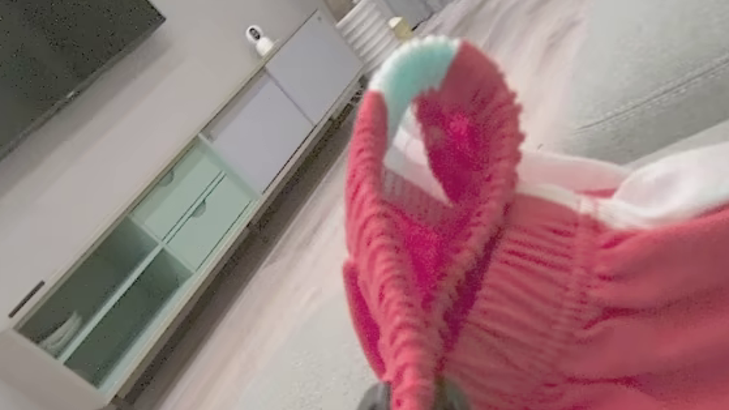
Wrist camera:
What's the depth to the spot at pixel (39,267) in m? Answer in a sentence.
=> Judging by eye, the spot at pixel (39,267) is 2.28 m from the camera.
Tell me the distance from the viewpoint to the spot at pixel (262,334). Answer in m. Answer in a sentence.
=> The spot at pixel (262,334) has a depth from the camera of 1.84 m.
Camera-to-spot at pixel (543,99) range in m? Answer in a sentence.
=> Relative to the camera, the spot at pixel (543,99) sits at a depth of 1.65 m.
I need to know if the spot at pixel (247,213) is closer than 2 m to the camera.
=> no
